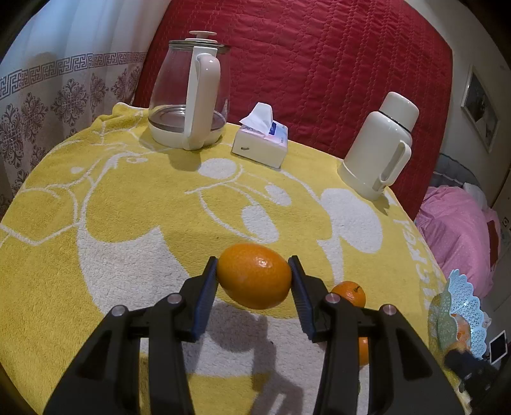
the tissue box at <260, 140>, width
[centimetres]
Close to 8.8 centimetres.

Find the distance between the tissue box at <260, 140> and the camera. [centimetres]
Estimated at 32.4 centimetres.

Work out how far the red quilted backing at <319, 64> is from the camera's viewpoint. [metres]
0.667 metres, roughly.

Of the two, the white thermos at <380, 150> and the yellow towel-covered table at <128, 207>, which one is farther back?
Probably the white thermos.

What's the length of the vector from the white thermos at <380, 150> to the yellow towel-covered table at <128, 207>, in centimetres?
Somewhere around 44.4 centimetres.

